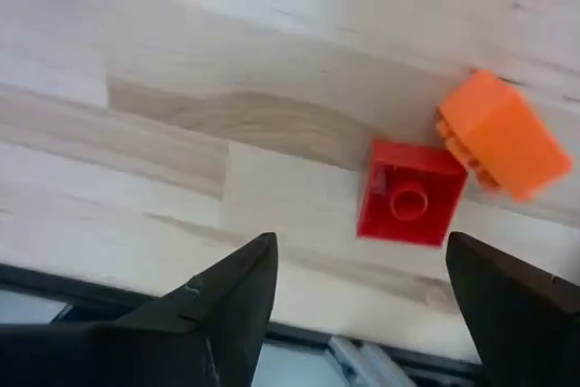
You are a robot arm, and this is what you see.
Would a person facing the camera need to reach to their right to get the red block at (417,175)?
No.
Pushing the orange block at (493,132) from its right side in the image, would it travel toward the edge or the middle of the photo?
The middle.
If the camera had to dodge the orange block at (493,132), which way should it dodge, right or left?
Left.
